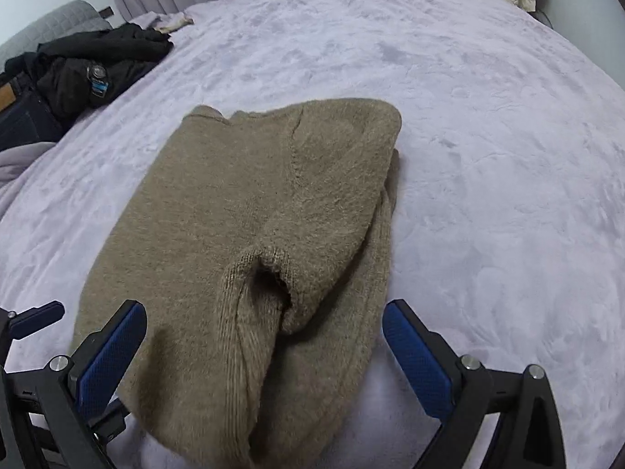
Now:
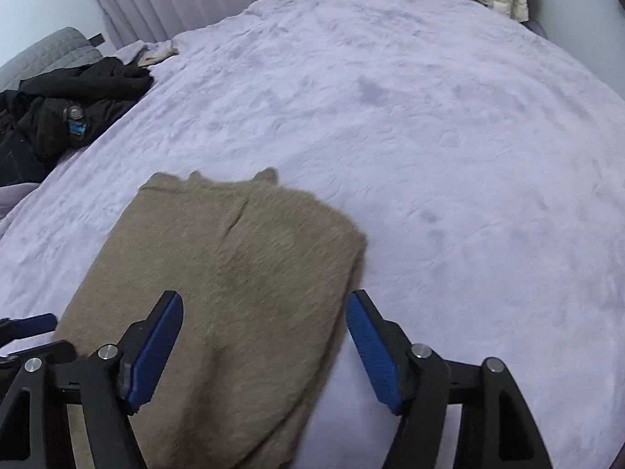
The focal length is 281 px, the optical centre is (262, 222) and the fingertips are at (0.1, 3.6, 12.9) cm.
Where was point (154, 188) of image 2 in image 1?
[201, 116]
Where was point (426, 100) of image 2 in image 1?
[439, 62]
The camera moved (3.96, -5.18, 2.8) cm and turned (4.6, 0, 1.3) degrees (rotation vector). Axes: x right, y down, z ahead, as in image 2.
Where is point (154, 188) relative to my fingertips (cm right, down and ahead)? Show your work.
In image 1: (201, 116)
Lens distortion: small
Corrected for the turn = (201, 116) rotated by (-4.6, 0, -1.3) degrees = (201, 142)
Disparity in x = 201 - 154 = 47 px
Pixels from centre = 201 - 262 = -61 px
Depth = (focal length * move right - pixels from centre * move ahead) / disparity = (281 * 3.96 - (-61) * 2.8) / 47 = (1112.76 - (-170.8)) / 47 = 1283.56 / 47 = 27.3 cm
Right of the camera ≈ -11.1 cm
Down from the camera ≈ -3.5 cm
From the fingertips = (right, down, depth) - fingertips = (-11.1, -3.5, 27.3) - (0.1, 3.6, 12.9) = (-11.2, -7.1, 14.4) cm
Between the fingers? no
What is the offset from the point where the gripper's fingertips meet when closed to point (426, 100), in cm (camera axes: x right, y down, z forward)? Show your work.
In image 1: (439, 62)
Lens distortion: too large to triangulate
Depth by eye ≈ 24.4 cm
Right of the camera ≈ 17.7 cm
Down from the camera ≈ -13.2 cm
From the fingertips = (right, down, depth) - fingertips = (17.7, -13.2, 24.4) - (0.1, 3.6, 12.9) = (17.6, -16.8, 11.5) cm
Between the fingers? no
